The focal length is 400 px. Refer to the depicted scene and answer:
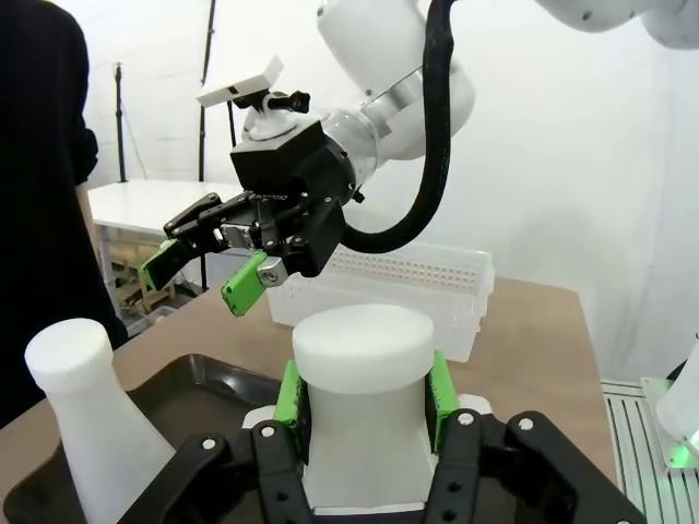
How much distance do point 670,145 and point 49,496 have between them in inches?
70.84

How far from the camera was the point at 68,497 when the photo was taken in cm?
23.4

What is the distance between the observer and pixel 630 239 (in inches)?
48.33

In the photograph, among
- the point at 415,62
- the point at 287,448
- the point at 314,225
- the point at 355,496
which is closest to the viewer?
the point at 287,448

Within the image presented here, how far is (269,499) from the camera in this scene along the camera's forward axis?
77 mm

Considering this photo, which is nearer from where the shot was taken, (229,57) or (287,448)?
(287,448)

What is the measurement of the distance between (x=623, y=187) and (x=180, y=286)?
234.0 centimetres

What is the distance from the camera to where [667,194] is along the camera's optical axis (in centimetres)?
112.8

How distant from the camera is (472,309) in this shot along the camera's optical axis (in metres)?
0.436

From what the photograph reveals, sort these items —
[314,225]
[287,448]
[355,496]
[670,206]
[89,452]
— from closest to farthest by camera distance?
[287,448], [355,496], [89,452], [314,225], [670,206]

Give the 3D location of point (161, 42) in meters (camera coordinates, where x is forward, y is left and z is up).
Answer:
(1.813, 1.065, 1.279)

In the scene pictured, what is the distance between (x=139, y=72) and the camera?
1.935 m

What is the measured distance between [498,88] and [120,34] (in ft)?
7.340

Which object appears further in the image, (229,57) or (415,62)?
(229,57)

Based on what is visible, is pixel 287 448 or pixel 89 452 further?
pixel 89 452

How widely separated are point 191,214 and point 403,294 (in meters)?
0.257

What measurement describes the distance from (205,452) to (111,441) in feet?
0.441

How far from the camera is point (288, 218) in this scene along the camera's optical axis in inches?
10.84

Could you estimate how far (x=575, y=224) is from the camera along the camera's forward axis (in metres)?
1.289

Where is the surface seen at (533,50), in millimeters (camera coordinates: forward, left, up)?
(1142, -649, 763)

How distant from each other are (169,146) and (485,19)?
68.37 inches

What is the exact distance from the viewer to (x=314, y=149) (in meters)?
0.306

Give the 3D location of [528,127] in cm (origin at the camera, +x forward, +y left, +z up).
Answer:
(124.3, -63.2, 49.6)
